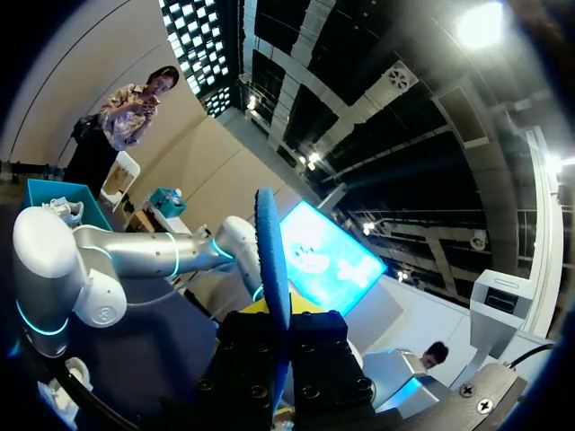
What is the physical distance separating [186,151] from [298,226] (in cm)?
185.3

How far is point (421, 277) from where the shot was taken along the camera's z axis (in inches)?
267.01

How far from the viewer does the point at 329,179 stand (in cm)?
746.9

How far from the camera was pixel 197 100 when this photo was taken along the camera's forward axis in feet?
6.768

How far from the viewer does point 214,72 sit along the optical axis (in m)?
5.126

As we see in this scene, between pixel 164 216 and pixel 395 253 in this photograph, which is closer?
pixel 164 216

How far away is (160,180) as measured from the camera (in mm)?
2158

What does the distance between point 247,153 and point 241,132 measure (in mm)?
6409

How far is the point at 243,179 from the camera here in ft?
7.398

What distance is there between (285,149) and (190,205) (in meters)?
6.335

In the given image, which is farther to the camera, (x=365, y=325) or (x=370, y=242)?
(x=370, y=242)

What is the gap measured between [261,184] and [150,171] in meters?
1.664

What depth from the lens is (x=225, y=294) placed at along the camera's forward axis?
2.003 meters

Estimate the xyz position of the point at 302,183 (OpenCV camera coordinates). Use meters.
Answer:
(0.724, -1.597, 8.234)

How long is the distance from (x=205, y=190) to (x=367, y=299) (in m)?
2.487

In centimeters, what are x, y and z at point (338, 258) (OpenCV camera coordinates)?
(44.3, 32.2, 154.4)

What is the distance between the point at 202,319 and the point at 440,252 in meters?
7.551

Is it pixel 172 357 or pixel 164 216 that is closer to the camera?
pixel 172 357

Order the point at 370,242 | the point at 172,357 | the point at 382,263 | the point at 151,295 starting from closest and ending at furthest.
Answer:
the point at 172,357 < the point at 151,295 < the point at 382,263 < the point at 370,242

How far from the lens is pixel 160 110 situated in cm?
171.9

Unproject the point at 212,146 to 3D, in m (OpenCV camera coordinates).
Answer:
(-0.983, -0.982, 2.285)

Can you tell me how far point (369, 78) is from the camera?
296.7 cm

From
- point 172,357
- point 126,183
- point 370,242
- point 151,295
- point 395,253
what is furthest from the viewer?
point 370,242
